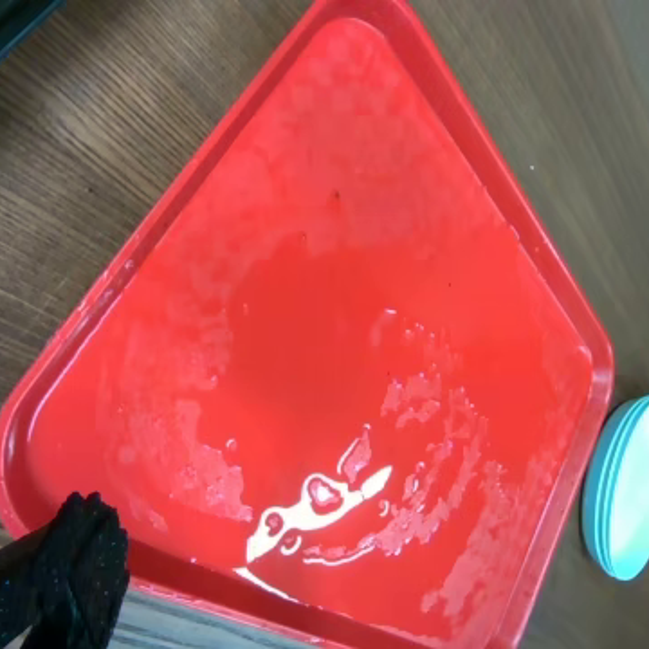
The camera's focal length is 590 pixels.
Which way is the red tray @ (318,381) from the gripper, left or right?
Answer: left
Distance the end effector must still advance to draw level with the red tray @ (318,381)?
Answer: roughly 189 mm
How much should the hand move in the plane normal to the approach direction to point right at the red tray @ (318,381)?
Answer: left 49 mm and down 87 mm
